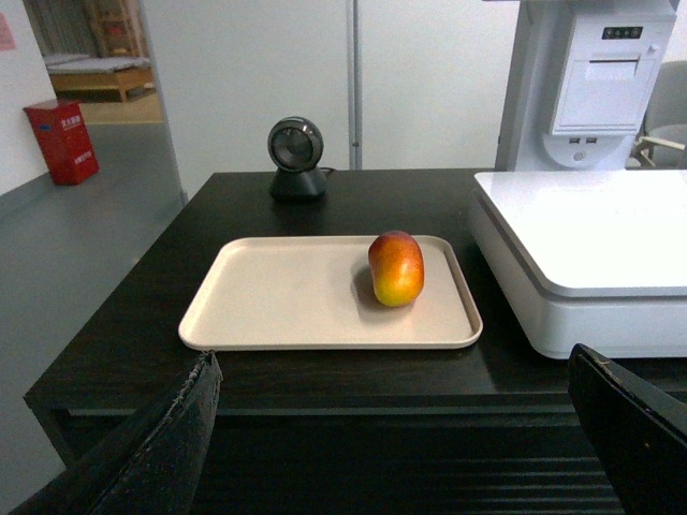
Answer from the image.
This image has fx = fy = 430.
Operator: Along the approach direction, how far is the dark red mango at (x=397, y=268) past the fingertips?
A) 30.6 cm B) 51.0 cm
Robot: A)
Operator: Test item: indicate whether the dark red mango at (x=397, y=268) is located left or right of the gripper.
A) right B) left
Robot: A)
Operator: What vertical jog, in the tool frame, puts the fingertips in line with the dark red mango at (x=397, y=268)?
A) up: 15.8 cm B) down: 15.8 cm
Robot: B)
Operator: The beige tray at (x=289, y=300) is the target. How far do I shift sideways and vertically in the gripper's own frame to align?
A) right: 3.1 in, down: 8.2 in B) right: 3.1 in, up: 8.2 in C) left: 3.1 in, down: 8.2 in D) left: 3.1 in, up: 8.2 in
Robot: C)
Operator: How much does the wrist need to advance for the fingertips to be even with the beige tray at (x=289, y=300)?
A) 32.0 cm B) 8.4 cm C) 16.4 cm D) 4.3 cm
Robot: A)
